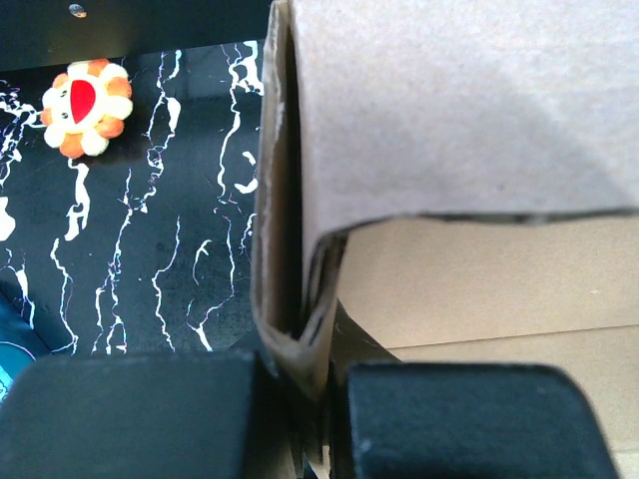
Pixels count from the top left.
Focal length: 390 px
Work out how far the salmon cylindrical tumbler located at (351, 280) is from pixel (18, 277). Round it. not found
